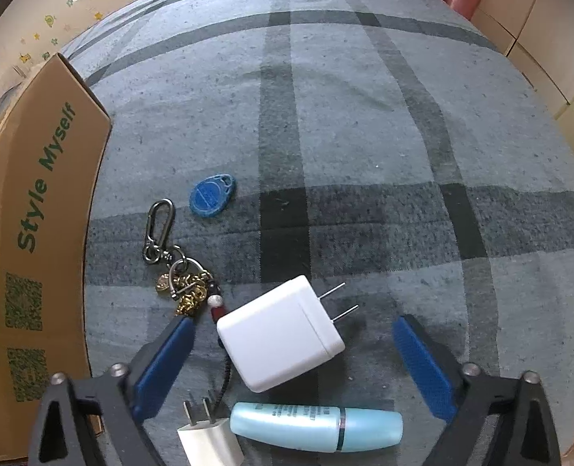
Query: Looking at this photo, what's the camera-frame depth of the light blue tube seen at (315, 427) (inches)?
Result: Looks like 3.6 in.
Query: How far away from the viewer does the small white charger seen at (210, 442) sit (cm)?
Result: The depth is 9.0 cm.
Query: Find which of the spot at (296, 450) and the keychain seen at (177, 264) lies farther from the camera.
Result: The more distant is the keychain seen at (177, 264).
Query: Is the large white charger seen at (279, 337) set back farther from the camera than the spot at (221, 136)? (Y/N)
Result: N
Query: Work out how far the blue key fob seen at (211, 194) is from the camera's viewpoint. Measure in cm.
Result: About 15.3 cm from the camera.
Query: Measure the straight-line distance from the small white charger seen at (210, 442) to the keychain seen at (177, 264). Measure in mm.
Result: That's roughly 106 mm.
